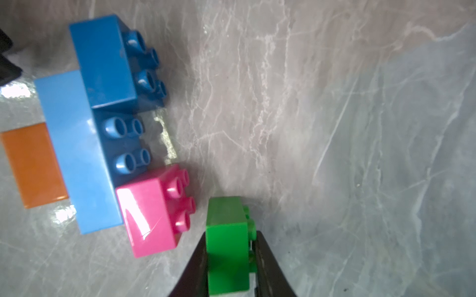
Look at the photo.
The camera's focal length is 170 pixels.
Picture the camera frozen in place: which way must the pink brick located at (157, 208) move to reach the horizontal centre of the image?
right
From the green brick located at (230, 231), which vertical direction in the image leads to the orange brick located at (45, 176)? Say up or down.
up
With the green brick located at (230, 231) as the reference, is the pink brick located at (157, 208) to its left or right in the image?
left
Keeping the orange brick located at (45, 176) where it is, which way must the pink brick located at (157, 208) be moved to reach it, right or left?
left
